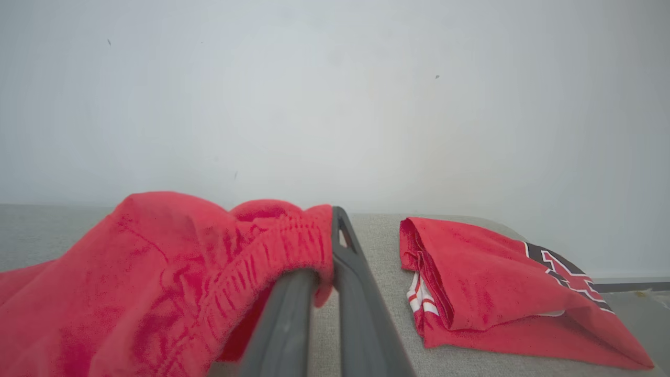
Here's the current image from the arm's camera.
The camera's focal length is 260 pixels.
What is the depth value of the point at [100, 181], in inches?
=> about 20.5 inches
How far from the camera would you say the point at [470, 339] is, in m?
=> about 0.203 meters
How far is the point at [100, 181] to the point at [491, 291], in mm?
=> about 709 millimeters
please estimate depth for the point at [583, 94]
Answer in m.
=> about 0.439 meters
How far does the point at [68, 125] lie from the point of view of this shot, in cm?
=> about 46.9 centimeters
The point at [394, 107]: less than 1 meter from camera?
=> yes
